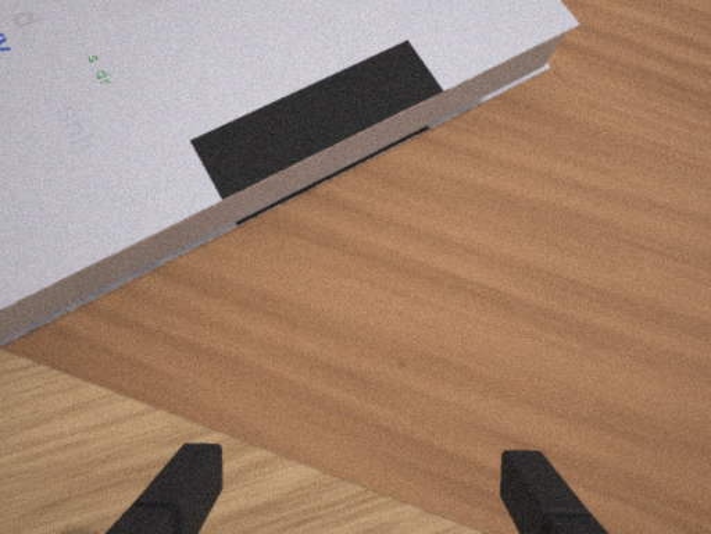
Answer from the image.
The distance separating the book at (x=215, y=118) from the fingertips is 4 in.
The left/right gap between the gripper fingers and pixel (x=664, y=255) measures 4 in to the right.
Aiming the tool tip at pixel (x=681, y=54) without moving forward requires 5 in to the right and 5 in up.
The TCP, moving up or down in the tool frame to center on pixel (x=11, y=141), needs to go 3 in up.
